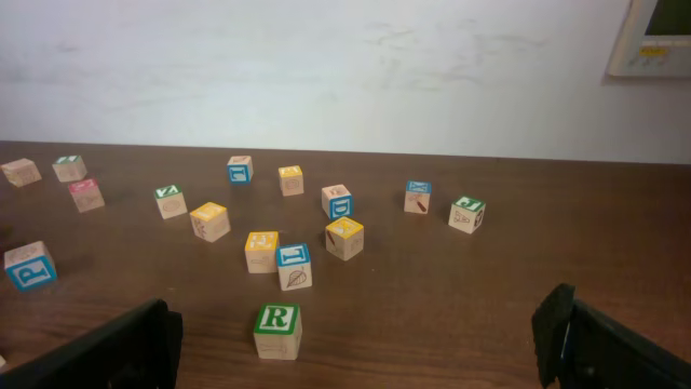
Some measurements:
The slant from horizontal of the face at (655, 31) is 88°.
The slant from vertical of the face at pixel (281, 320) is 89°.
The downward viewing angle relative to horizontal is 30°.
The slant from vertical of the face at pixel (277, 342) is 1°.
